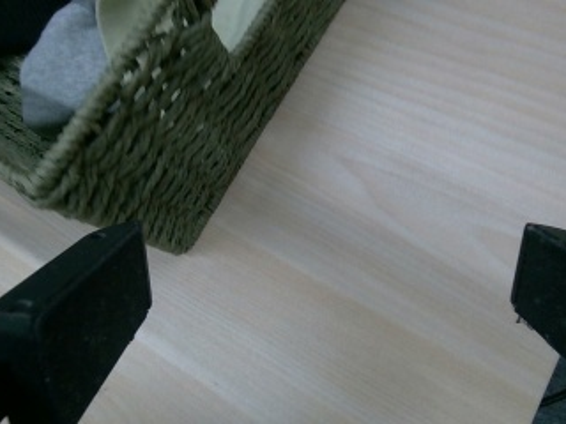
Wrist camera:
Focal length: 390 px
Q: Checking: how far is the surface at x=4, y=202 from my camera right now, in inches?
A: approximately 10.5 in
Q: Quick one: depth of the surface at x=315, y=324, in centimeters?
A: approximately 20.9 cm
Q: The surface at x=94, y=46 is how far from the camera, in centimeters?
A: approximately 24.2 cm
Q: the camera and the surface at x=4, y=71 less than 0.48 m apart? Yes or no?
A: yes
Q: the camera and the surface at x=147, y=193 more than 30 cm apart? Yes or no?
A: no
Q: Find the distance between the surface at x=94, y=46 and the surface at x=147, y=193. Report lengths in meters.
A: approximately 0.133 m
